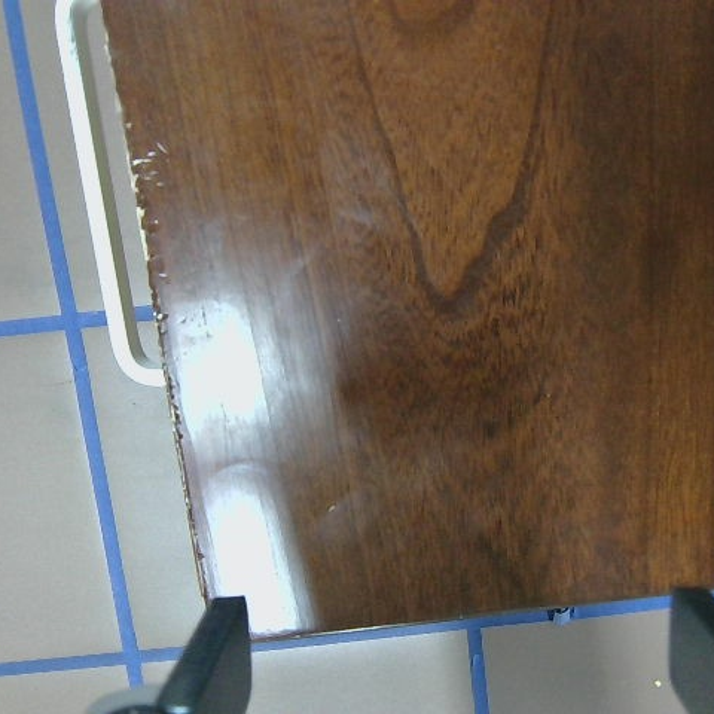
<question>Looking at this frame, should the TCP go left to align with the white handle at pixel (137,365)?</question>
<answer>yes</answer>
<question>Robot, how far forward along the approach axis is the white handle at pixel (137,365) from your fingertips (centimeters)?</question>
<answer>13.7 cm</answer>
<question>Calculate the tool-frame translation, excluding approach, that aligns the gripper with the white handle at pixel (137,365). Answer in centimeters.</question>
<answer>12.5 cm left / 4.0 cm up</answer>
